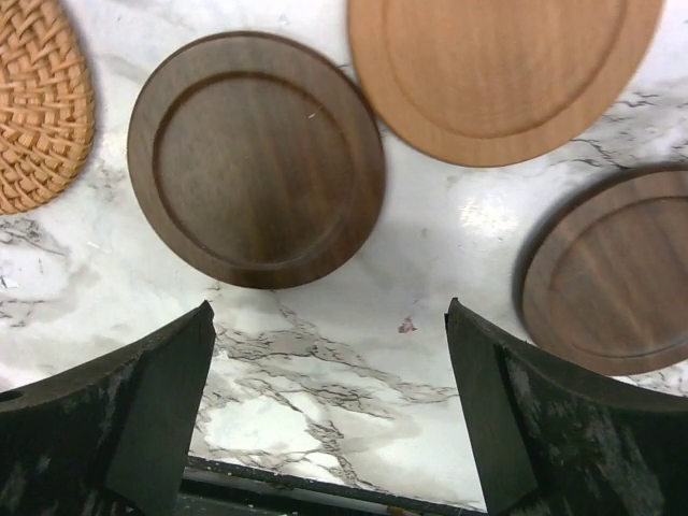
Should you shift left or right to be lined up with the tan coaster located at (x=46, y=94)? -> left
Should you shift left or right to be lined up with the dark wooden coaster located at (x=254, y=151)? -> left
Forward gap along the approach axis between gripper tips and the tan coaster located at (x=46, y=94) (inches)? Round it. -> 2 inches
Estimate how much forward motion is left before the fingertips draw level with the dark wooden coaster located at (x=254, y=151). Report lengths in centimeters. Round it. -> 4 centimeters
